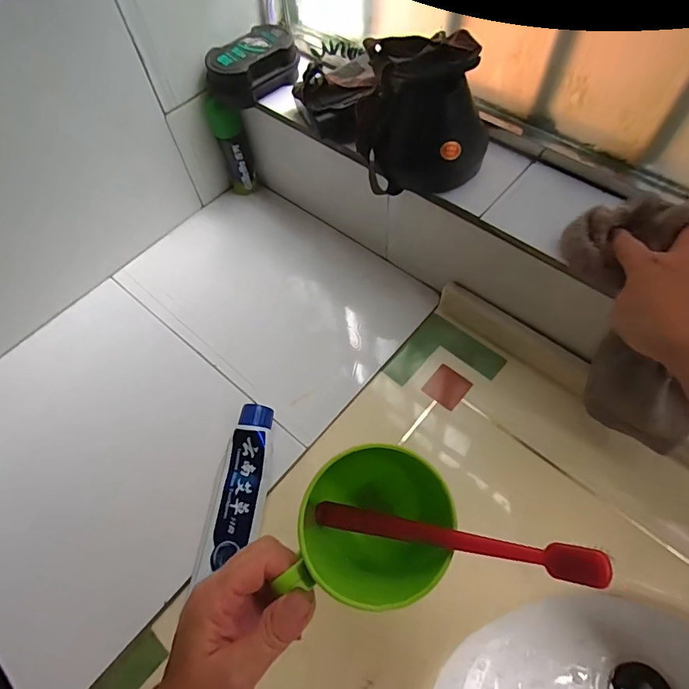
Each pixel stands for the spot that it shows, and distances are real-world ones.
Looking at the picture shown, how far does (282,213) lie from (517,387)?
14.95 inches

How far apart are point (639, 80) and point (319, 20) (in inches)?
14.72

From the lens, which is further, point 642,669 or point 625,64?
point 642,669

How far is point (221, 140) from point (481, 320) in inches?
15.36

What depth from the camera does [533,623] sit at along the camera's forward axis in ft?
1.67

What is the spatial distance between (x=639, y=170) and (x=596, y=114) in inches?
2.47

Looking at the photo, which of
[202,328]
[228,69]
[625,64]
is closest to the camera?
[625,64]

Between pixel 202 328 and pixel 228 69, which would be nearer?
pixel 228 69

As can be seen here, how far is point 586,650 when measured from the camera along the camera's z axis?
19.91 inches

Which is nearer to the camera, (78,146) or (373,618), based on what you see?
(373,618)

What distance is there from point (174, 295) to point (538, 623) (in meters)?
0.57

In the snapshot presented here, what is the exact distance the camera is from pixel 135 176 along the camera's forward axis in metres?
0.57

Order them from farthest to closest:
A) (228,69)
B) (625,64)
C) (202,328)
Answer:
(202,328) > (228,69) > (625,64)

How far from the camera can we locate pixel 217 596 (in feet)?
0.80

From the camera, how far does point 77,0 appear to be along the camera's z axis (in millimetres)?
405

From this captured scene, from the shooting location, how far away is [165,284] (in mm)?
576

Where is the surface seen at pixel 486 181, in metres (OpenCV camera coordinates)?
(0.141, -0.161, 0.453)

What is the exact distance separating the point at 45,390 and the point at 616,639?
692mm

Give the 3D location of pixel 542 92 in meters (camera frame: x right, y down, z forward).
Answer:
(0.180, -0.230, 0.418)

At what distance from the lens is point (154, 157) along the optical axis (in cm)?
55.0

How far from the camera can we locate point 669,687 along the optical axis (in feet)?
1.59

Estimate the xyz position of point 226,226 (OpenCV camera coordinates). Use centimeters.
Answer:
(-15.5, -15.5, 60.2)

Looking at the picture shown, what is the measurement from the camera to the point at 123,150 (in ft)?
1.75
